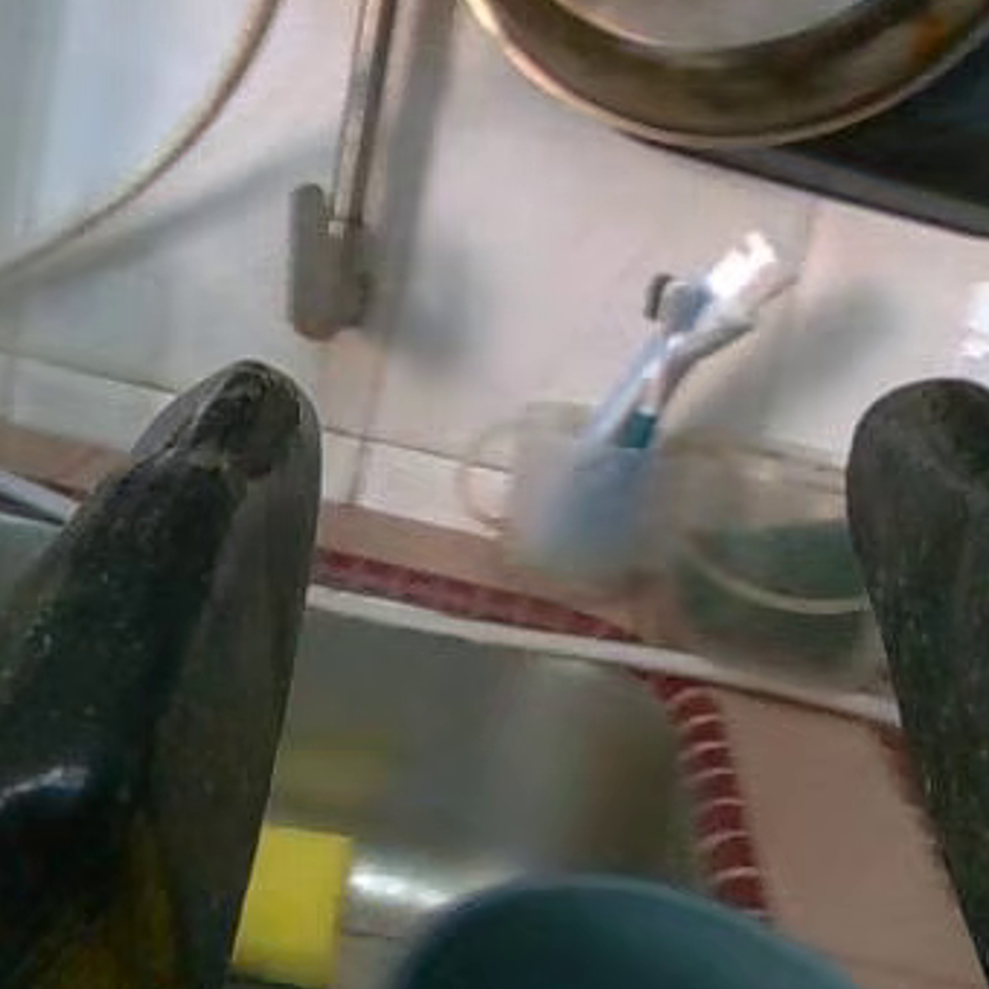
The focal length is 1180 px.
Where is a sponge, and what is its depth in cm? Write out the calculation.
Position in the image: (283, 943)
Edges: (280, 983), (305, 830)
Span in the image = sqrt((305 - 280)^2 + (983 - 830)^2) = 155 px
True span ≈ 6.5 cm
Depth = focal length * true span / span in the image = 1180 * 6.5 / 155 = 49.5 cm
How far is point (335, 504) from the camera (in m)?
0.610
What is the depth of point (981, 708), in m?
0.078
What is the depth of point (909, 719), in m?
0.091
